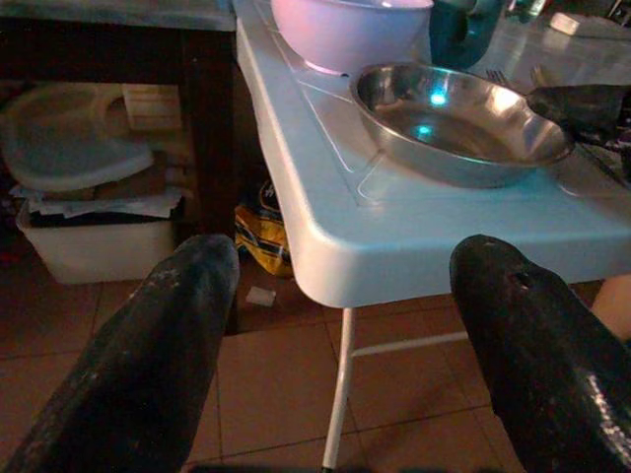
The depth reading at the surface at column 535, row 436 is 63 mm.
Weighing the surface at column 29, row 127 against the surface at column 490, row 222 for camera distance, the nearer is the surface at column 490, row 222.
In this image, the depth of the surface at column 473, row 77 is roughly 317 mm.
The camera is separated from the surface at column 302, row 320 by 974 mm.
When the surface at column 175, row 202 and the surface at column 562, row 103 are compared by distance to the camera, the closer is the surface at column 562, row 103.
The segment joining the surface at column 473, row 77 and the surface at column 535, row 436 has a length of 312 mm.
